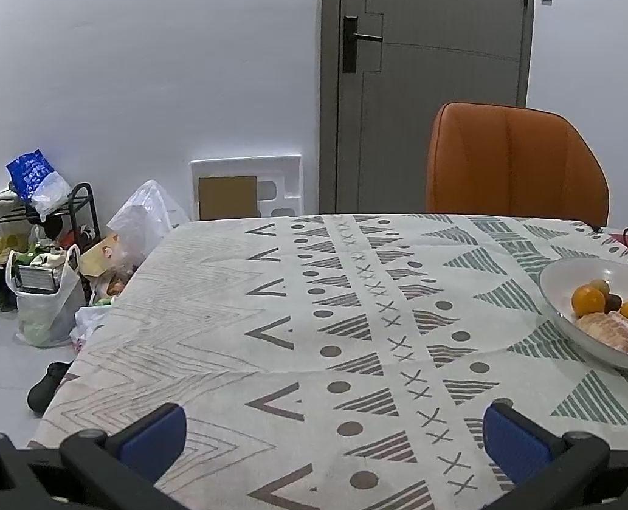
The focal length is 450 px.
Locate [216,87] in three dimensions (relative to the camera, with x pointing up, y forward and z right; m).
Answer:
(0.669, 1.692, -0.391)

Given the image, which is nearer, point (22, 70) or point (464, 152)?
point (464, 152)

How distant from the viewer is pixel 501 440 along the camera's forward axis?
0.118 metres

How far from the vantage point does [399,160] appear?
1.856m

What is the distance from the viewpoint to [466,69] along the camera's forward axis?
1.702m

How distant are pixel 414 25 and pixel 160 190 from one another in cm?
120.3

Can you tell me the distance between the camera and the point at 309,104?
68.74 inches

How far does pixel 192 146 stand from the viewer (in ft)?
5.850

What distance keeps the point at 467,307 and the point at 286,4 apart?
1.551 metres

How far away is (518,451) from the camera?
106 mm

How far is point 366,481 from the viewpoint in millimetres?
261

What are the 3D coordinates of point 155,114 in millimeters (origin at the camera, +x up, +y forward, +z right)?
(582, 1713, -648)

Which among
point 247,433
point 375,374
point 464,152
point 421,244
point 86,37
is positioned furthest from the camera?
point 86,37

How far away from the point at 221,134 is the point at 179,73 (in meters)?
0.311

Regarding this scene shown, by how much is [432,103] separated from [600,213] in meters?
1.032

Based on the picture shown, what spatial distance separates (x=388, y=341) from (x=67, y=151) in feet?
6.017

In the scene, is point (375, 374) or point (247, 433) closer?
point (247, 433)

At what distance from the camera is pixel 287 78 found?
169.9cm

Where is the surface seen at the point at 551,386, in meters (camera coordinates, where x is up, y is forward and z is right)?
(-0.108, 0.334, 0.201)

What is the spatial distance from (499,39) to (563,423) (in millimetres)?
1808

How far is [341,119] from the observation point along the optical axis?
177.8 cm

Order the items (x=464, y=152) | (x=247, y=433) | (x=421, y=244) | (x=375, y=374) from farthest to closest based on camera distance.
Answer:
(x=464, y=152), (x=421, y=244), (x=375, y=374), (x=247, y=433)

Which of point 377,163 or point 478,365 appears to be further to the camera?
point 377,163
